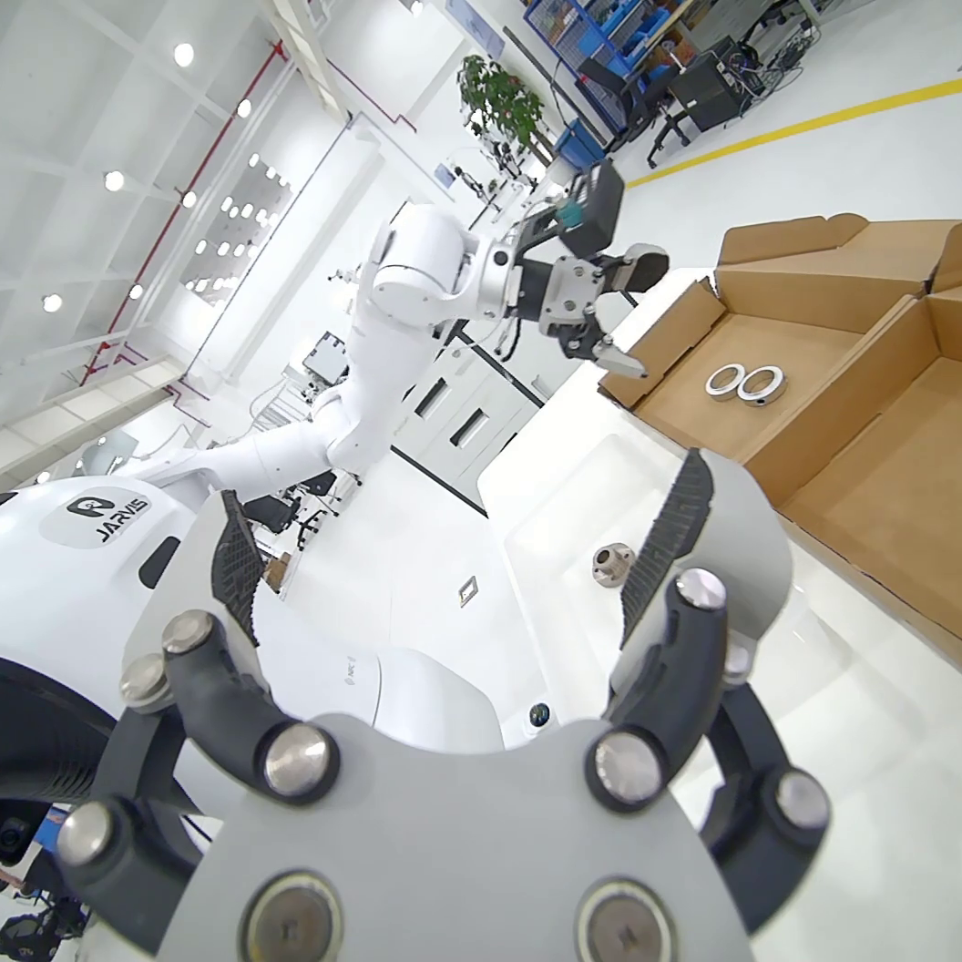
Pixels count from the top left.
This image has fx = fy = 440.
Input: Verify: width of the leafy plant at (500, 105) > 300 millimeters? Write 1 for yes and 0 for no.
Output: 1
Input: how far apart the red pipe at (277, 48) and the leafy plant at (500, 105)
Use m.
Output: Looks like 3.285 meters.
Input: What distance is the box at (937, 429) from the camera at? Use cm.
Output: Estimated at 32.6 centimeters.
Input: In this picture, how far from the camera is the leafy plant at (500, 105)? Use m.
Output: Close to 3.596 meters.
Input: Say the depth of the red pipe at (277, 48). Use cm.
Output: It's roughly 479.1 centimeters from the lens.
